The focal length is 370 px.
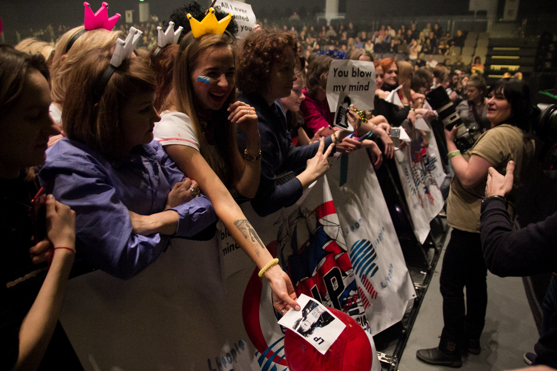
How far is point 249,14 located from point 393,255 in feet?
6.97

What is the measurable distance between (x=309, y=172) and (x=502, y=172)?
1228 mm

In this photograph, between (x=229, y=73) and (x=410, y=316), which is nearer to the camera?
(x=229, y=73)

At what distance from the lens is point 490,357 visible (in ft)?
8.54

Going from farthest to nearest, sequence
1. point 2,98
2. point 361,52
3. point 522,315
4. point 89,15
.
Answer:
point 361,52
point 522,315
point 89,15
point 2,98

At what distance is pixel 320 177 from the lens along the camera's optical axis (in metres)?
2.15

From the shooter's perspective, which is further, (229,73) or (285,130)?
(285,130)

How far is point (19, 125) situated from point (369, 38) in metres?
10.5

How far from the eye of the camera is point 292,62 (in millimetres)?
2013

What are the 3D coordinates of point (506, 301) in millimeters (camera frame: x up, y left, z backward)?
(-1012, -1988, -3263)

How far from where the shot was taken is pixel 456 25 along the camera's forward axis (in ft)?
31.8

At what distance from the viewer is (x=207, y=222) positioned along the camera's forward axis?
1.42m

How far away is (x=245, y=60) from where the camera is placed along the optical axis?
197cm

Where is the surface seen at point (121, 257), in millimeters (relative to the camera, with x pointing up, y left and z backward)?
(-217, 471, -1124)

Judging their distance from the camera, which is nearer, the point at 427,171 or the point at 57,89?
the point at 57,89

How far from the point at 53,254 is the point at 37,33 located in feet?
8.44

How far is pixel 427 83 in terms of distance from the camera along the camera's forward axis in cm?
619

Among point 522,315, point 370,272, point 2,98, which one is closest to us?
point 2,98

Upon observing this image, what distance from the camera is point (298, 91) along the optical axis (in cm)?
275

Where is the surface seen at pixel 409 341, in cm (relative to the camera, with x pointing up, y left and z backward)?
(-114, -95, -274)

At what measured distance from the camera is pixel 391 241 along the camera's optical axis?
118 inches

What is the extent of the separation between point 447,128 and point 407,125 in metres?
1.48

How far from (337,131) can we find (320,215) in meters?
0.67
